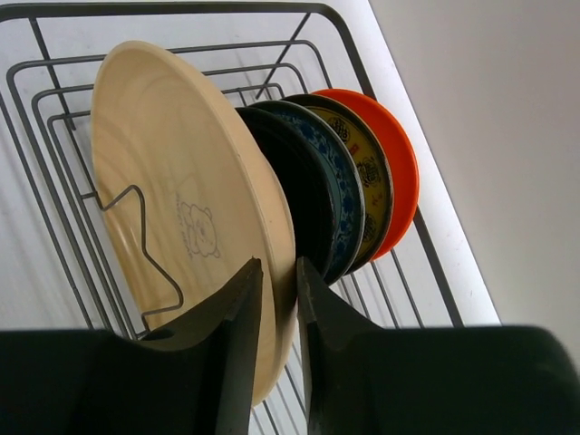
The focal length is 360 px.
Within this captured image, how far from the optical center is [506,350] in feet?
0.106

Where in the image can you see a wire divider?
(136, 245)

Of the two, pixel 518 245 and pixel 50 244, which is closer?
pixel 50 244

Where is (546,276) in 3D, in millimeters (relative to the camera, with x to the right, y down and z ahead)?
(321, 71, 445)

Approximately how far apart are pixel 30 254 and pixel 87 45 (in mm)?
178

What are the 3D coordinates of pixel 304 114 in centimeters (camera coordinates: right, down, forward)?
(0.8, -7.0, 23.9)

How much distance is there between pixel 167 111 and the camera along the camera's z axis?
0.595ft

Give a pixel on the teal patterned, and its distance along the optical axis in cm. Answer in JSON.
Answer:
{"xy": [344, 186], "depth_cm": 23.5}

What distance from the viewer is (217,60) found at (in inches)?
14.14

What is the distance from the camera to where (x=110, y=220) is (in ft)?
0.844

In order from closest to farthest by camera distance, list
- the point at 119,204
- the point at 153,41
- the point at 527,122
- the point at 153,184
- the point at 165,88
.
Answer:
the point at 165,88, the point at 153,184, the point at 119,204, the point at 153,41, the point at 527,122

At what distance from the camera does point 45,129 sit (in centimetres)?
27.4

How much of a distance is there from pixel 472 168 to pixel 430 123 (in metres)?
0.083

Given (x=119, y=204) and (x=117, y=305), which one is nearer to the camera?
(x=119, y=204)

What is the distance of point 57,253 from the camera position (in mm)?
262

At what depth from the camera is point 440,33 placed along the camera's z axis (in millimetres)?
434

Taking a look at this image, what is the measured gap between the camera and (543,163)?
40.2 centimetres

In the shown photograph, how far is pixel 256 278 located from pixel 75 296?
207 mm

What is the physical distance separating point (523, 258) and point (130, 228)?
46.6 cm

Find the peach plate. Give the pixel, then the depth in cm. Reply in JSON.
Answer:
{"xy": [172, 181], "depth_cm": 20.5}
